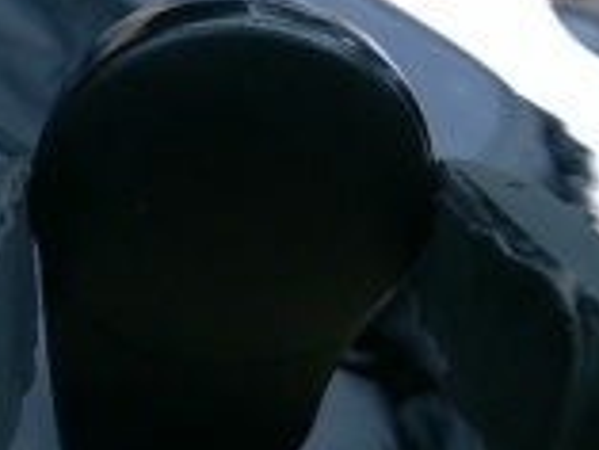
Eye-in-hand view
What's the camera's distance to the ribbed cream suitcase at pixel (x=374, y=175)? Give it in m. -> not in this picture
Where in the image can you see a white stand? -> no white stand visible
Distance of the surface at (x=89, y=444) from the lens? Give it in m. -> 0.112
Looking at this photo, what's the depth of the black round-ended cylinder at pixel (x=227, y=173)? Give it in m. -> 0.093
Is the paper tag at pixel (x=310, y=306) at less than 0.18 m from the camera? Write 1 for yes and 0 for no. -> not visible
What's the camera depth reading for the surface at (x=188, y=101)? Give it in m. -> 0.089
